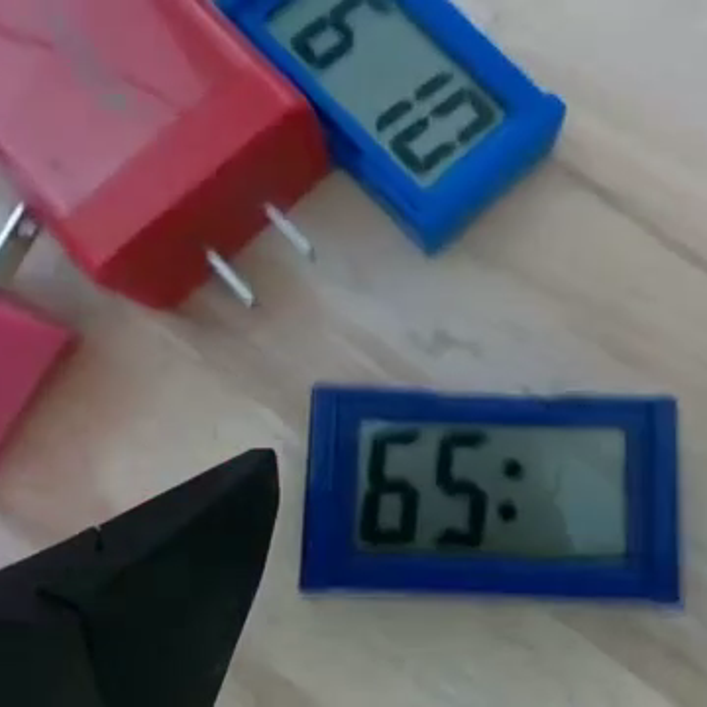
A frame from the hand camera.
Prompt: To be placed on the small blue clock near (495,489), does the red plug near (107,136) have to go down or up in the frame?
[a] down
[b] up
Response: [a]

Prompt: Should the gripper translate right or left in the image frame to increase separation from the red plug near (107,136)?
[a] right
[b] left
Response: [a]

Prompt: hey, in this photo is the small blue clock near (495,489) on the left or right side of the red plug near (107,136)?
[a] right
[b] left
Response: [a]

